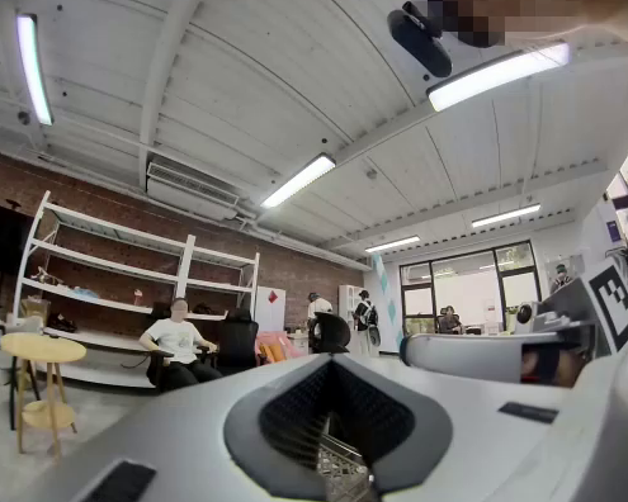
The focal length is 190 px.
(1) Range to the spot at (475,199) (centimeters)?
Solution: It's about 222 cm away.
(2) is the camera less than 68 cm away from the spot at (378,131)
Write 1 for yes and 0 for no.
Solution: 0
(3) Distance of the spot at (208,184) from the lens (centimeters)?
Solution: 212 cm from the camera.
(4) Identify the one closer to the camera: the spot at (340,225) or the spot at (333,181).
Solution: The spot at (333,181), by the look of it.
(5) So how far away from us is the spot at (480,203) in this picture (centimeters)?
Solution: Depth: 216 cm.
